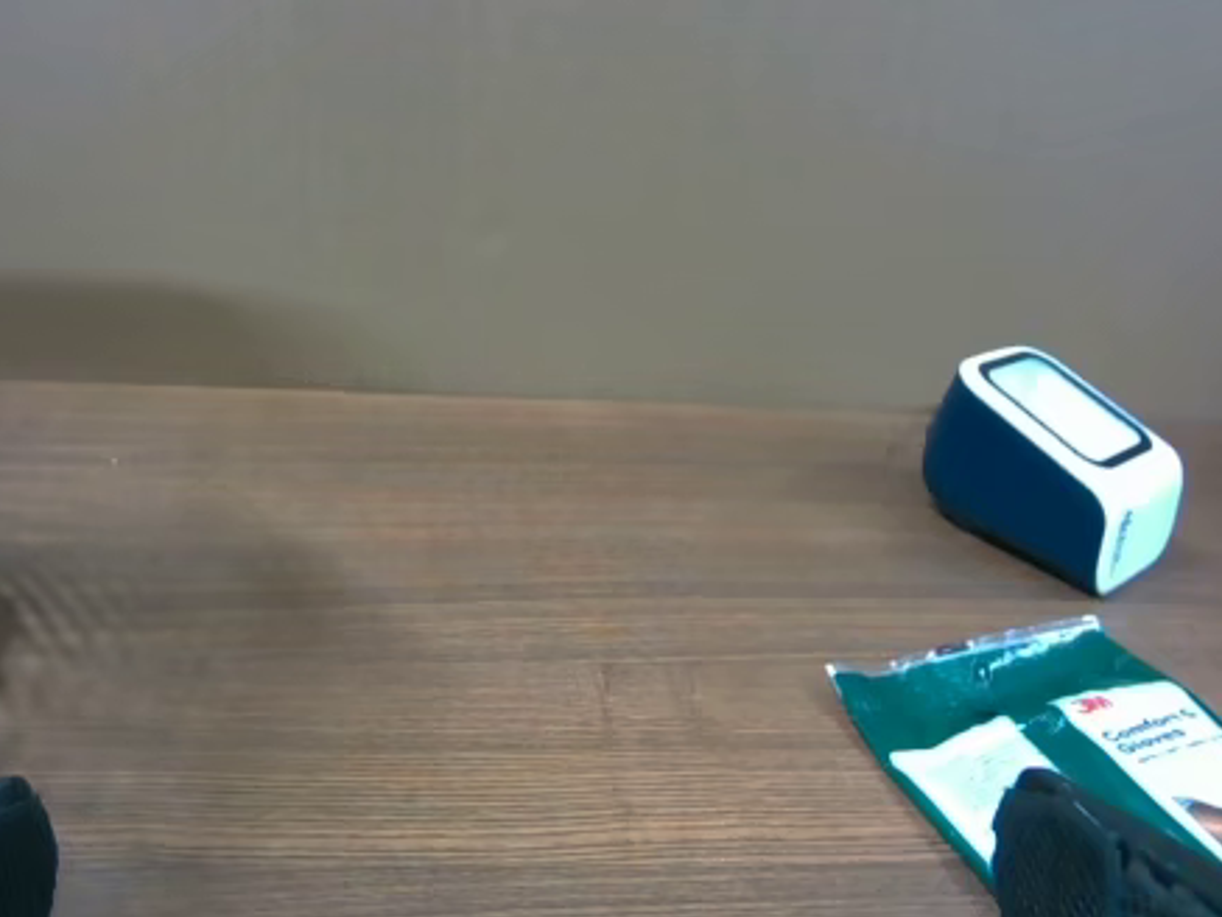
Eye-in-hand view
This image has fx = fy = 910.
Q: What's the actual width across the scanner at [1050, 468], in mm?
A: 134 millimeters
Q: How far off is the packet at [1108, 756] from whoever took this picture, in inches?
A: 13.0 inches
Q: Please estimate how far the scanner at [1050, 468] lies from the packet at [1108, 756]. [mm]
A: 171 millimeters
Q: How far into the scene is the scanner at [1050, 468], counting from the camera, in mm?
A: 451 millimeters
